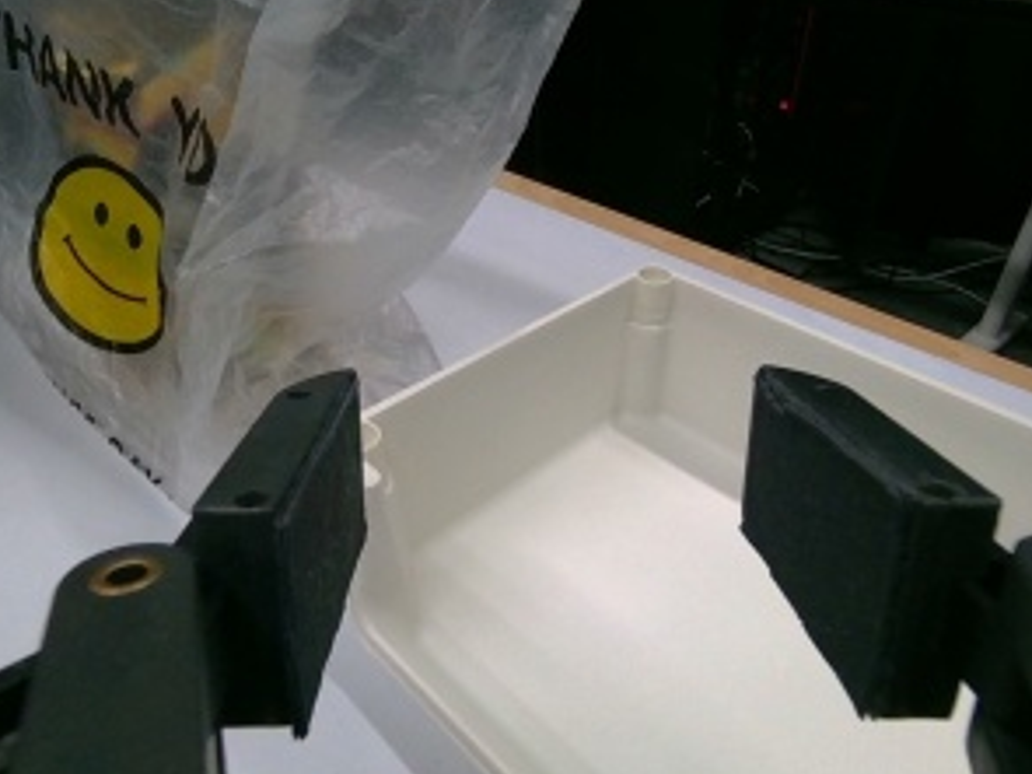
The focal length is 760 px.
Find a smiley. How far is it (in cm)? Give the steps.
Pixel: (99, 215)
Endpoints: (97, 159), (97, 344)
Span in pixels = 344 − 159 = 185 px
Physical span ≈ 8.9 cm
Depth = focal length × physical span / span in pixels = 760 × 8.9 / 185 = 36.6 cm
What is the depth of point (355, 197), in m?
0.284
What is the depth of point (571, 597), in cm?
31.0
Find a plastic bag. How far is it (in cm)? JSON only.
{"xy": [145, 176], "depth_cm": 33.9}
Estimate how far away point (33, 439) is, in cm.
39.3
